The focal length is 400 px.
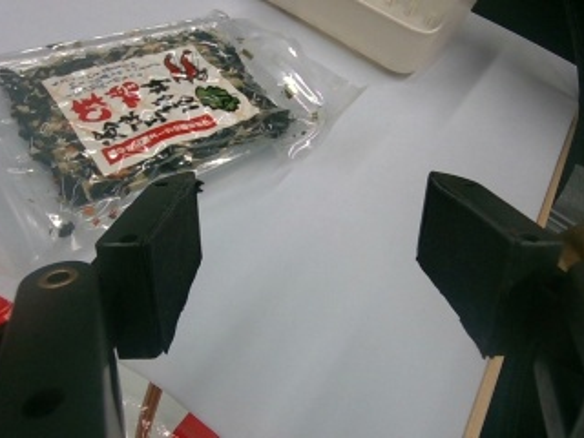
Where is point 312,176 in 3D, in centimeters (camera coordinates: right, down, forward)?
(1.5, -3.2, 29.3)

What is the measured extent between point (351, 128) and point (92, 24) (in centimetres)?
24.2

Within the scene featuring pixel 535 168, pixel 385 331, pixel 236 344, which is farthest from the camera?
pixel 535 168

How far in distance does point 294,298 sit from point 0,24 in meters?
0.323

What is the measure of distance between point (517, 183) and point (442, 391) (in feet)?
0.667

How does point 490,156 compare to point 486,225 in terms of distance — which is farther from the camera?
point 490,156

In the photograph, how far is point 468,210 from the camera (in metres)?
0.087

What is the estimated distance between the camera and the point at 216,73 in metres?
0.312

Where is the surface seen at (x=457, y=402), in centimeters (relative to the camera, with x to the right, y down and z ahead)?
(9.2, 10.2, 22.1)

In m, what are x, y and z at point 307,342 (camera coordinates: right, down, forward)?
(0.009, 0.069, 0.221)

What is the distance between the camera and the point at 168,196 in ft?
0.305

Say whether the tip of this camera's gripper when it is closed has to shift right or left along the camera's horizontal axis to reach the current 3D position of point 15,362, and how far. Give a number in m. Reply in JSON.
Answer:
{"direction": "left", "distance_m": 0.042}

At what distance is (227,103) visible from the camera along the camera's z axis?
0.292 meters

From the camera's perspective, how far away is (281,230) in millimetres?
259

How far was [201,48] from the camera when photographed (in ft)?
1.087

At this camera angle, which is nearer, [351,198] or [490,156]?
[351,198]

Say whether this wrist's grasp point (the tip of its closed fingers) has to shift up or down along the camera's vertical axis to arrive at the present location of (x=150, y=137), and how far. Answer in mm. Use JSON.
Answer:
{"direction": "up", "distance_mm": 49}

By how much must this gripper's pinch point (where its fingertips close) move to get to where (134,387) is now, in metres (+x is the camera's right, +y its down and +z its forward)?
(-0.077, 0.084, 0.076)

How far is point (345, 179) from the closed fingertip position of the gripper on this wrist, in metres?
0.195

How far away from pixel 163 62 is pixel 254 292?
0.200m

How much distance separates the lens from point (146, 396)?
182 mm

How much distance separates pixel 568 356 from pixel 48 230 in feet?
0.762

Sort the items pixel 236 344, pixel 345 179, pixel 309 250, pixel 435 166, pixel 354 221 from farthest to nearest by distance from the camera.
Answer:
pixel 435 166
pixel 345 179
pixel 354 221
pixel 309 250
pixel 236 344

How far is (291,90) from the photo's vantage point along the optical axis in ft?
1.047

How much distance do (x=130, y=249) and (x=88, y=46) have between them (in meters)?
0.300

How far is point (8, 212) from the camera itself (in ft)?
0.703

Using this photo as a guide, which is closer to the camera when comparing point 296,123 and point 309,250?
point 309,250
